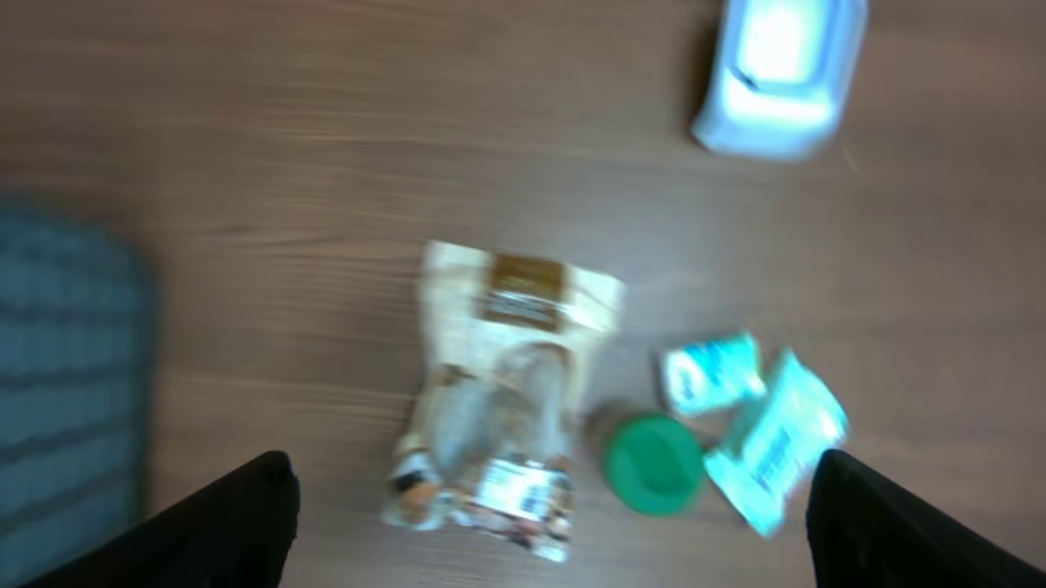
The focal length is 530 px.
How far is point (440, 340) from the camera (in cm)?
41.6
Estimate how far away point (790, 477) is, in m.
0.405
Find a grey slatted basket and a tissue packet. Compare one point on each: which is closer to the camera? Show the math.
Grey slatted basket: pixel (77, 293), depth ≈ 32.2 cm
Tissue packet: pixel (790, 427), depth ≈ 41.6 cm
Comparison: 32.2 < 41.6
Closer: grey slatted basket
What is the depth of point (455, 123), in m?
0.453
